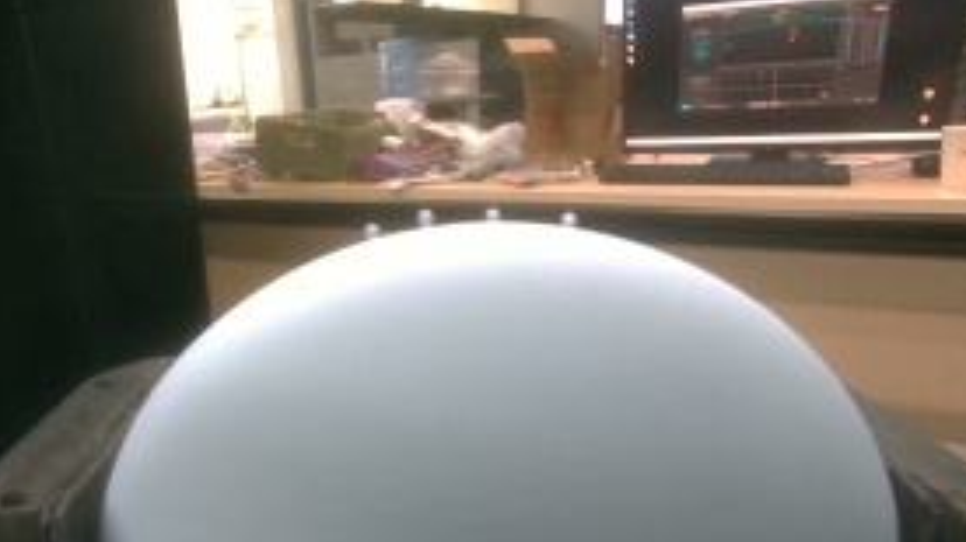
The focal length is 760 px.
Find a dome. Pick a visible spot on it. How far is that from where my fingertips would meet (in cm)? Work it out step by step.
Where the fingertips would meet: pixel (447, 394), depth: about 11.2 cm
Dome: pixel (502, 508), depth: about 6.5 cm
Ahead = object depth - fingertip depth = 6.5 - 11.2 = -4.7 cm
Right of the fingertips: about 0.1 cm
Down from the fingertips: about 0.7 cm
Straight-line distance = sqrt(ahead^2 + right^2 + down^2) = sqrt((-4.7)^2 + 0.1^2 + 0.7^2) = 4.8 cm
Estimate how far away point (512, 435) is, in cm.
6.5
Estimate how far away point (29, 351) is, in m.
1.319
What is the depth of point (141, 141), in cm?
125.6
